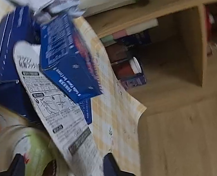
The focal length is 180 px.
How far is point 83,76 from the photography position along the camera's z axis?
0.628 ft

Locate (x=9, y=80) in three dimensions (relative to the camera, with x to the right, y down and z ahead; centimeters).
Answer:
(-8.1, -0.8, 13.4)

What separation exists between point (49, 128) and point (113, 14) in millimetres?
450

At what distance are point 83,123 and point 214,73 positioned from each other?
0.755 m

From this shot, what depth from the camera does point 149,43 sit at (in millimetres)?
900

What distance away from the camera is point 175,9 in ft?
1.439

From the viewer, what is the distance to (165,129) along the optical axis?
821 mm

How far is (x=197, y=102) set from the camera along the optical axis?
2.694 ft

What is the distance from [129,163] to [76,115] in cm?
41.1

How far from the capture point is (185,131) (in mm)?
778

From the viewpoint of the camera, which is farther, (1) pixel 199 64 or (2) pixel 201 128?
(2) pixel 201 128

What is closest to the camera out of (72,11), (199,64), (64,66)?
(64,66)

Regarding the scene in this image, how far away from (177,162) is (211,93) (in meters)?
0.352

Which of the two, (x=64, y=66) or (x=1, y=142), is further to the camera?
(x=64, y=66)

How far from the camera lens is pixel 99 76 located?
484 mm

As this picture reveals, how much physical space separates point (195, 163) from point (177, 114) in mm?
253

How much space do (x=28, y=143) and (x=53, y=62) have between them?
8.2cm

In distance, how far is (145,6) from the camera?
1.548ft

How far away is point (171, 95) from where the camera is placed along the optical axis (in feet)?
2.549

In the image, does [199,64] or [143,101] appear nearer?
[199,64]

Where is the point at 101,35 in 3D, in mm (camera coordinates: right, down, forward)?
(-15, -150, 498)

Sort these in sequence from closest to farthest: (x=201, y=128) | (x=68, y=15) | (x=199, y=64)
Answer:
(x=68, y=15) < (x=199, y=64) < (x=201, y=128)

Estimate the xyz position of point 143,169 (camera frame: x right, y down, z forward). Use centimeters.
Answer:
(17.5, 35.7, 75.1)
